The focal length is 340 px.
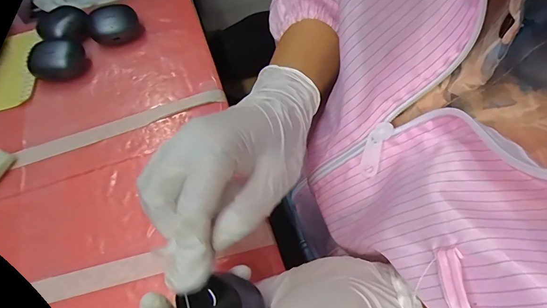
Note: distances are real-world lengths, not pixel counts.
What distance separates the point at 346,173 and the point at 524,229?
9.4cm

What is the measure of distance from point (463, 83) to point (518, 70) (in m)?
0.024

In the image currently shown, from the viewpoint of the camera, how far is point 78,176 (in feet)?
1.013

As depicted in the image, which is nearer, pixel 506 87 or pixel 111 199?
pixel 506 87

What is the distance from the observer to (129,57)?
0.390m

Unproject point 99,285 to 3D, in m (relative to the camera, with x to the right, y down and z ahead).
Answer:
(-0.134, 0.101, 0.259)

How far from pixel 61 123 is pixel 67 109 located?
21mm

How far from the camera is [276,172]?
7.64 inches

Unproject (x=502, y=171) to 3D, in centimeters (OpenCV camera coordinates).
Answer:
(10.6, 0.8, 15.6)

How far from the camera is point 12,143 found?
330 mm

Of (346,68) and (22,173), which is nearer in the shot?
(346,68)

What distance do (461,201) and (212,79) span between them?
0.283 meters

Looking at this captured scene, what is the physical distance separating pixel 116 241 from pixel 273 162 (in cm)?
16.6

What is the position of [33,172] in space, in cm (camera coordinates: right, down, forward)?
(-22.3, 1.8, 31.3)

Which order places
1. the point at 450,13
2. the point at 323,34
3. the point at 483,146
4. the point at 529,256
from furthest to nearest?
the point at 323,34, the point at 450,13, the point at 483,146, the point at 529,256

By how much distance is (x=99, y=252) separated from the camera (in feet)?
0.890

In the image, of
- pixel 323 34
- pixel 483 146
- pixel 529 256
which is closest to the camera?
pixel 529 256

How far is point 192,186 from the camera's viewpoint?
0.588 ft

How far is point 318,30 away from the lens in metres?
0.292

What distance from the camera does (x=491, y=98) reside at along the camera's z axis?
0.170 m

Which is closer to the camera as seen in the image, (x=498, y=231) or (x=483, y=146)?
(x=498, y=231)

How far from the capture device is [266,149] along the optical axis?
0.196 meters

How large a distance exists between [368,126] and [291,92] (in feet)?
0.209
